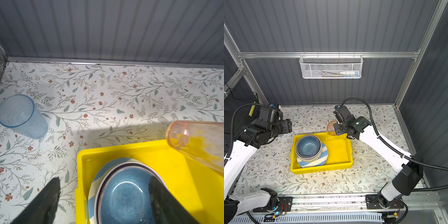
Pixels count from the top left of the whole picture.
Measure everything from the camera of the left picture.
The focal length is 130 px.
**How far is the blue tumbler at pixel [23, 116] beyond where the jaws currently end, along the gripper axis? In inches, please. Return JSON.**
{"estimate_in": 11.0}

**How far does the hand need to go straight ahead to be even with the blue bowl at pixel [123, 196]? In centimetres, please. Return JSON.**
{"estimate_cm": 11.4}

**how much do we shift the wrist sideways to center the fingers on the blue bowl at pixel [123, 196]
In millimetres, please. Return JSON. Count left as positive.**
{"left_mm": -49}

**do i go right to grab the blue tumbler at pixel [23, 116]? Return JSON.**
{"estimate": false}

